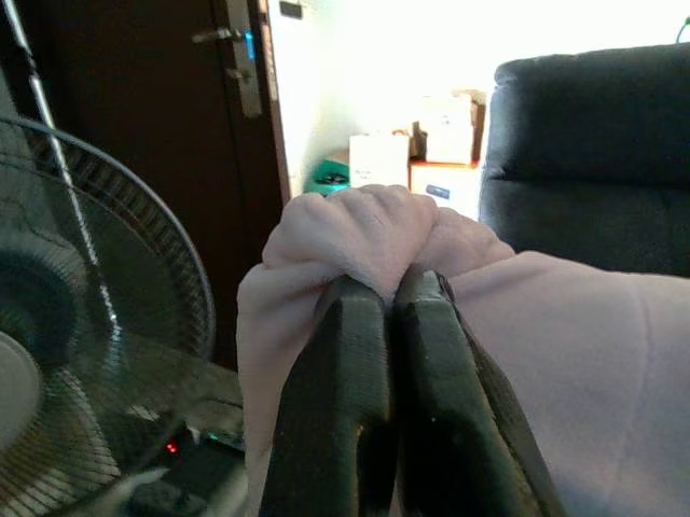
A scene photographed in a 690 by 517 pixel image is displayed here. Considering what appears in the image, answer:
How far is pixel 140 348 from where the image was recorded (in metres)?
0.395

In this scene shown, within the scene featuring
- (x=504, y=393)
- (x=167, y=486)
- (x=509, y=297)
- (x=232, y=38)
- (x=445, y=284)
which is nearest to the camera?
(x=504, y=393)

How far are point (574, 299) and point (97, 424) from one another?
41.2 centimetres

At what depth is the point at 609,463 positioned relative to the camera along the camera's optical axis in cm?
8.2

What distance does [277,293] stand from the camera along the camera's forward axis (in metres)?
0.105

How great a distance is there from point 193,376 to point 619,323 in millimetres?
376

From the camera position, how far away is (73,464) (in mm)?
364

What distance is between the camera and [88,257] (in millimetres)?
369

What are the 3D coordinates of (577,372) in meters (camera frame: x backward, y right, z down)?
(-0.093, 0.047, 0.025)

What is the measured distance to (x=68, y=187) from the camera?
0.339 m

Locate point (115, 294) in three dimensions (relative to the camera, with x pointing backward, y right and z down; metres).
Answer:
(-0.384, -0.210, 0.034)

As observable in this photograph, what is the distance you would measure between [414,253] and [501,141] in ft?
2.406

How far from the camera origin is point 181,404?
1.303ft

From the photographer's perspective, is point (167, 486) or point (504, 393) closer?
point (504, 393)

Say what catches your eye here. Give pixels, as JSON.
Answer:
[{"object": "dark door", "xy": [139, 117]}]

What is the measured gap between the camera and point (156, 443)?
0.391 meters

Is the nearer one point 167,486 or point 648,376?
point 648,376

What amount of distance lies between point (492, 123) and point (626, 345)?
751 millimetres
